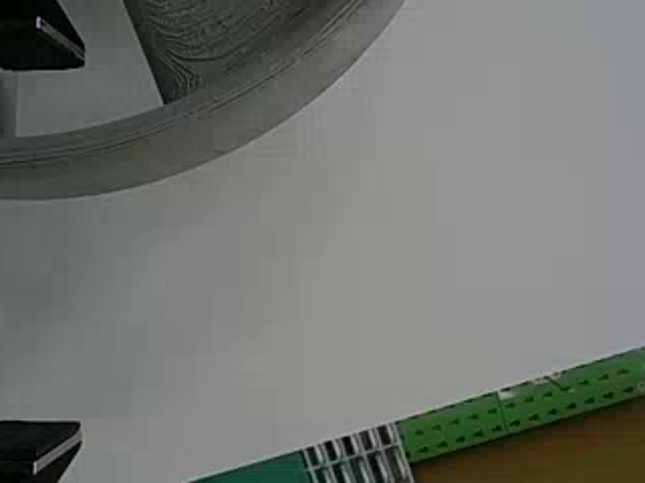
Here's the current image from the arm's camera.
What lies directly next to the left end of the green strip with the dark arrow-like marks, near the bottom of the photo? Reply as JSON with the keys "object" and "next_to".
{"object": "black and white patterned section", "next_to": "green strip with dark arrow-like marks"}

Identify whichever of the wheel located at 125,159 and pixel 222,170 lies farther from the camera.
pixel 222,170

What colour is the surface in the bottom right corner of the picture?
The surface in the bottom right corner is brown.

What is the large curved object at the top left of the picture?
Part of a gray, wheel-like ring

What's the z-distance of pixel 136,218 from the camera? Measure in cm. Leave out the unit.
22.1

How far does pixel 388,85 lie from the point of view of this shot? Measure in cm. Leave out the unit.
21.7

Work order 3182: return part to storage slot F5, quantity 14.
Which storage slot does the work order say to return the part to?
The work order says to return the part to storage slot F5.

